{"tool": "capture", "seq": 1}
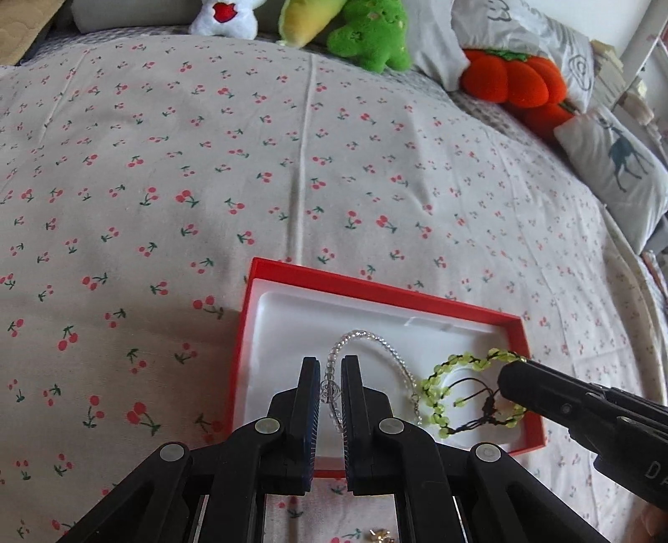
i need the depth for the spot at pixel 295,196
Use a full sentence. Seen from the camera, the spot at pixel 295,196 lies at a depth of 23.8 cm.
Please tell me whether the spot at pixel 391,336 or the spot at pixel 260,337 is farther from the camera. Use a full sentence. Checking the spot at pixel 391,336 against the spot at pixel 260,337, the farther from the camera turns out to be the spot at pixel 391,336.
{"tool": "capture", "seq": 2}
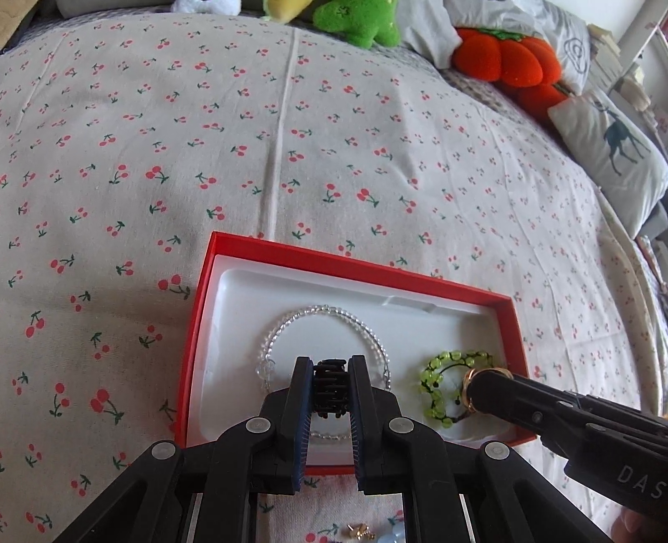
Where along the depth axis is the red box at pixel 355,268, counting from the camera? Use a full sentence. The estimated depth of the red box at pixel 355,268 from the camera is 14.4 cm.
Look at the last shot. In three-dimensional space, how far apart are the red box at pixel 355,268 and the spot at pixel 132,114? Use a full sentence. The spot at pixel 132,114 lies at a distance from the red box at pixel 355,268 of about 24.2 cm.
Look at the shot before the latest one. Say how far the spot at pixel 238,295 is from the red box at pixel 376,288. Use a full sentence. The real-world distance between the spot at pixel 238,295 and the red box at pixel 376,288 is approximately 8.5 cm.
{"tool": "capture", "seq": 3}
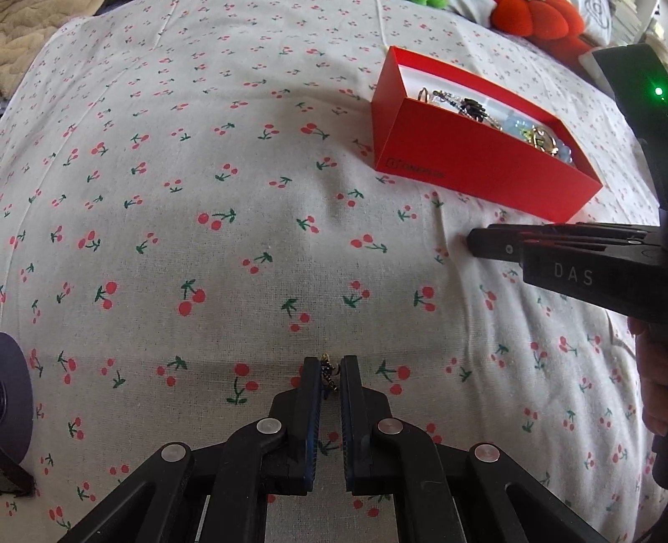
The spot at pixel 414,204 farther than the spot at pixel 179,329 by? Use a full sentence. The depth gap between the spot at pixel 179,329 and the farther spot at pixel 414,204 is 5.6 cm.
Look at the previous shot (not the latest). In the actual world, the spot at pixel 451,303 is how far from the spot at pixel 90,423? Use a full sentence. The spot at pixel 451,303 and the spot at pixel 90,423 are 20.9 cm apart.
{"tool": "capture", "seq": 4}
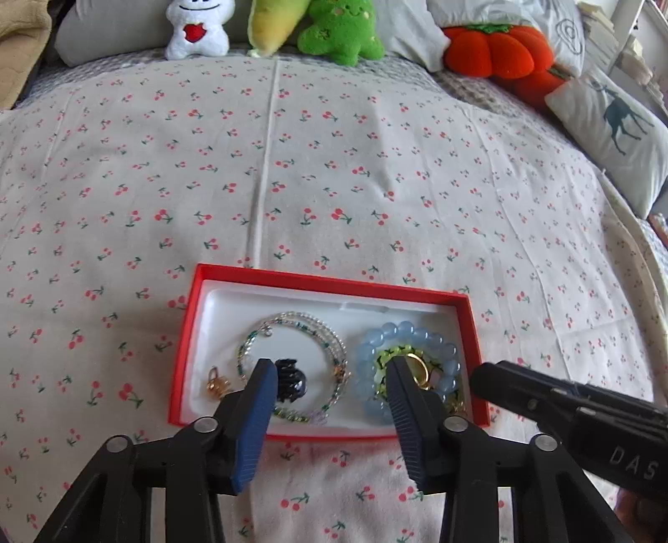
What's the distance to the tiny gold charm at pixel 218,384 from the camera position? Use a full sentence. Relative to the camera, the tiny gold charm at pixel 218,384 sits at a depth of 15.5 cm.
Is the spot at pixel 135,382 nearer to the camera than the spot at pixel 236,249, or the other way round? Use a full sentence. Between the spot at pixel 135,382 and the spot at pixel 236,249, the nearer to the camera turns out to be the spot at pixel 135,382.
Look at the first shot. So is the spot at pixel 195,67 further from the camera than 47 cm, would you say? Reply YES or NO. NO
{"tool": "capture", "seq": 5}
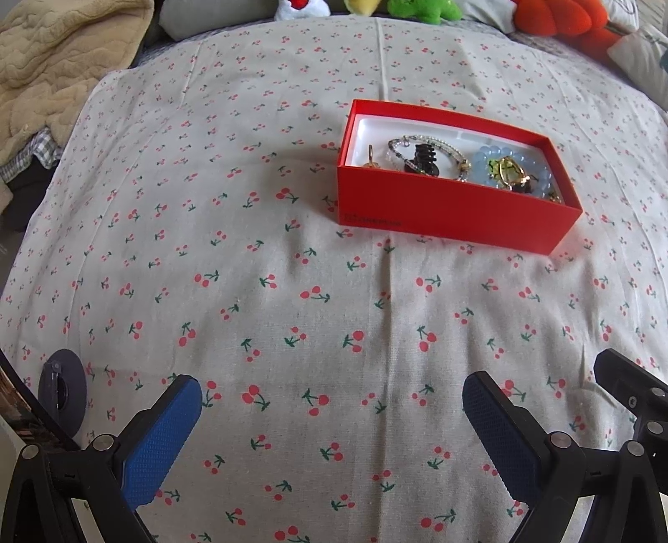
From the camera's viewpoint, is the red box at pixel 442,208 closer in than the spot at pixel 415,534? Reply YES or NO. NO
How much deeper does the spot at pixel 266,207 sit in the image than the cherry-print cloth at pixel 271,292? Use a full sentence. The offset in depth of the spot at pixel 266,207 relative to the cherry-print cloth at pixel 271,292 is 3.4 cm.
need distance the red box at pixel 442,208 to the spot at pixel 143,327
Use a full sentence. A string stretched from the red box at pixel 442,208 to the spot at pixel 143,327 would measure 23.1 cm.
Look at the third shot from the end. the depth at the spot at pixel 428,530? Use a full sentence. The image puts the spot at pixel 428,530 at a depth of 4.2 cm.
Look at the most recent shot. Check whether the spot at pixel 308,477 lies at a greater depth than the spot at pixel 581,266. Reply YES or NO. NO
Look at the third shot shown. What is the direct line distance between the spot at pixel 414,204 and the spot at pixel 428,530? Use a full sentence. The straight-line distance between the spot at pixel 414,204 and the spot at pixel 428,530 is 16.8 cm.
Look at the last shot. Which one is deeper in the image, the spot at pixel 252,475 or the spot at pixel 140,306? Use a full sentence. Given the spot at pixel 140,306 and the spot at pixel 252,475, the farther one from the lens is the spot at pixel 140,306.
